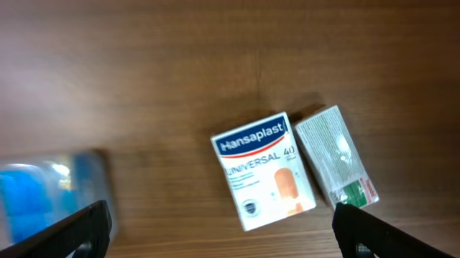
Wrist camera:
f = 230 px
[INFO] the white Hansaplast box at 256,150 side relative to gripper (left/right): Right.
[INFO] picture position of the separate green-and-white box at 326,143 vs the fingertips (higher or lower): Higher.
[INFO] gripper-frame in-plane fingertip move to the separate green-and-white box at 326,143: Right by 10.4 centimeters, then down by 4.7 centimeters.
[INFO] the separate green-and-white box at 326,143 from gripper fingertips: 18.7 centimeters.
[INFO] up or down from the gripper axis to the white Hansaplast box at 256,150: Down.
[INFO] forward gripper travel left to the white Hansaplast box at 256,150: 13.1 centimeters.
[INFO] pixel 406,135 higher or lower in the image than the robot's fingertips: Higher.
